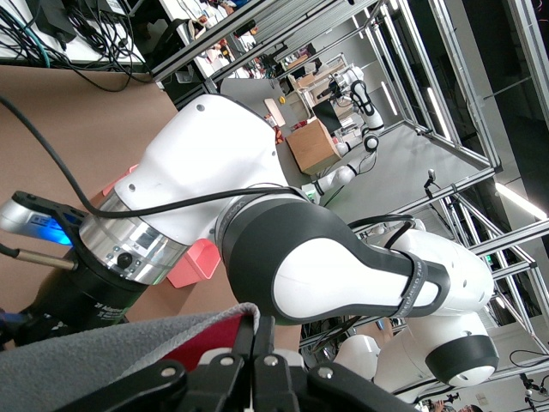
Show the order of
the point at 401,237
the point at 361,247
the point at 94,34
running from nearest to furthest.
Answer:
the point at 361,247 < the point at 401,237 < the point at 94,34

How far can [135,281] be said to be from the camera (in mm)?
321

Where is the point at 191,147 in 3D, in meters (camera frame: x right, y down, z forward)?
(-0.078, -0.057, 0.305)

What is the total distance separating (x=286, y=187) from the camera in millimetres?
321

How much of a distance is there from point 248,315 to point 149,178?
0.20 metres

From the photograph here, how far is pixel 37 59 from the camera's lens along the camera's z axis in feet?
2.66

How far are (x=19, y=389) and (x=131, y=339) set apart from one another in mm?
43

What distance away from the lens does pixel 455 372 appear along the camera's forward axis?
44.5 cm

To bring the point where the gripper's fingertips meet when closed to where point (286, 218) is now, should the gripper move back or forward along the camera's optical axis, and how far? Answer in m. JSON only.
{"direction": "forward", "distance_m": 0.110}

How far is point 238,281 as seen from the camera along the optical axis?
0.28 meters

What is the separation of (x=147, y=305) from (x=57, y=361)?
692 millimetres

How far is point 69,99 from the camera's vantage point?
2.731 ft

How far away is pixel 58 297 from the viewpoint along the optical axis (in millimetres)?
309

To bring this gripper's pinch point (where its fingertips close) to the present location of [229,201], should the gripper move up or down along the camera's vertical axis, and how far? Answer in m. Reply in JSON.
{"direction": "up", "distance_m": 0.070}

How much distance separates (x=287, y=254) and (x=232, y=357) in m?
0.15

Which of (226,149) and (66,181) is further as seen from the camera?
(66,181)

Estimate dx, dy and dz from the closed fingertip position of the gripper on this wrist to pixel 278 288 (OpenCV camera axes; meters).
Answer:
(0.011, 0.001, 0.102)

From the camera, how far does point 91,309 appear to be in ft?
1.03

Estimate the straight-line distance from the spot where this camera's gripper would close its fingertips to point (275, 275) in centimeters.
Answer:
10.1

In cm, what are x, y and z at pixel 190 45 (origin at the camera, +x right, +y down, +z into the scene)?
(-32.1, -60.9, 123.0)

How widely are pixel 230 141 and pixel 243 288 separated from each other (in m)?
0.14

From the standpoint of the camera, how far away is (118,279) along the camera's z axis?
0.32 m

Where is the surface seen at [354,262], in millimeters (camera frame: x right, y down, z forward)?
(68, 46, 292)

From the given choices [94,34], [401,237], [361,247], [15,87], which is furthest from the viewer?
[94,34]

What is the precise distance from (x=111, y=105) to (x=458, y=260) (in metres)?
0.99

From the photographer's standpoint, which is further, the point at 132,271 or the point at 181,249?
the point at 181,249

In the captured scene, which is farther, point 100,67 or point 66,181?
point 100,67
